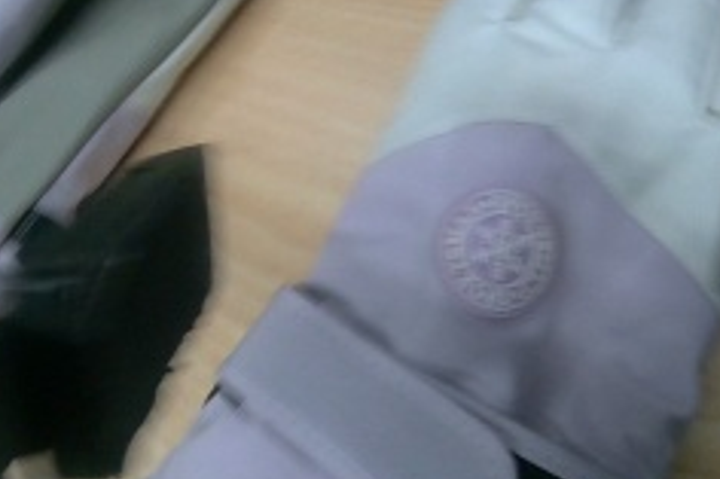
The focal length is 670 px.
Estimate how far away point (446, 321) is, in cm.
15.5
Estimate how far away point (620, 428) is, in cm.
13.9
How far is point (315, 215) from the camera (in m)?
0.21
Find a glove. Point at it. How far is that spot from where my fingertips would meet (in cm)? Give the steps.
Where the fingertips would meet: pixel (457, 193), depth: about 11.2 cm
Glove: pixel (456, 382), depth: about 14.9 cm
Ahead = object depth - fingertip depth = 14.9 - 11.2 = 3.7 cm
Right of the fingertips: about 0.3 cm
Down from the fingertips: about 4.5 cm
Distance = sqrt(ahead^2 + right^2 + down^2) = sqrt(3.7^2 + 0.3^2 + 4.5^2) = 5.8 cm
